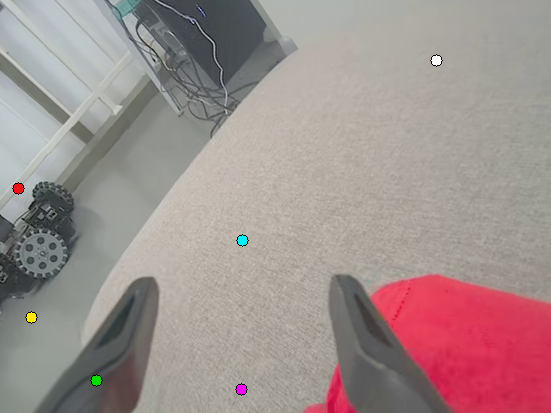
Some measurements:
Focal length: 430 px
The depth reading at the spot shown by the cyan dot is 13.5 inches.
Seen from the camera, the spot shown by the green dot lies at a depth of 2.8 inches.
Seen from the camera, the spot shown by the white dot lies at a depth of 13.2 inches.
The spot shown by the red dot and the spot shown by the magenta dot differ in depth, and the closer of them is the spot shown by the magenta dot.
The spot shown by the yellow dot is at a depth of 61.7 inches.
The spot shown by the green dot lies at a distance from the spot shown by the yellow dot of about 71.3 inches.
